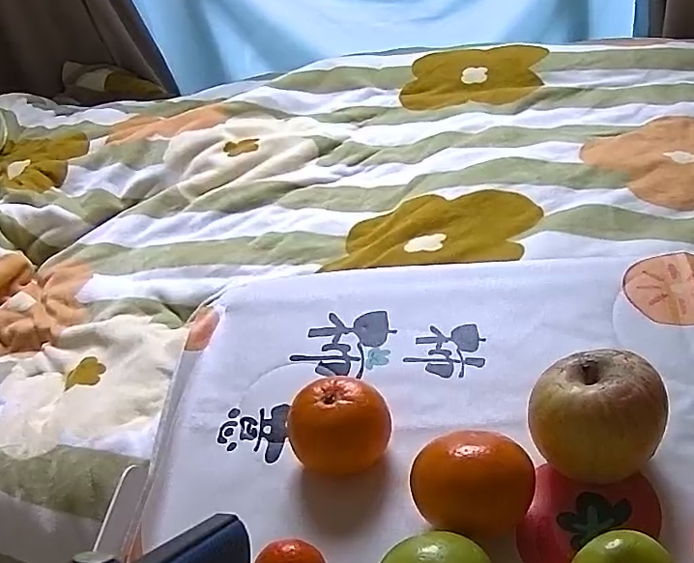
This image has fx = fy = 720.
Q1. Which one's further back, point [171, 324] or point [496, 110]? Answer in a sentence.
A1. Point [496, 110] is the more distant one.

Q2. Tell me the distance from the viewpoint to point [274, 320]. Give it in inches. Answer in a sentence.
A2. That's 20.9in.

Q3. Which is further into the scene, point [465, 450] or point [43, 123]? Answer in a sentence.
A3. Point [43, 123] is more distant.

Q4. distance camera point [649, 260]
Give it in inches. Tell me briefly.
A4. Approximately 19.9in.

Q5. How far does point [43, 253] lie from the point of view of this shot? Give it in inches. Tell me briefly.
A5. Roughly 43.8in.

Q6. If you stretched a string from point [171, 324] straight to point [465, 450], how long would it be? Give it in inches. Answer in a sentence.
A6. It's about 25.0in.

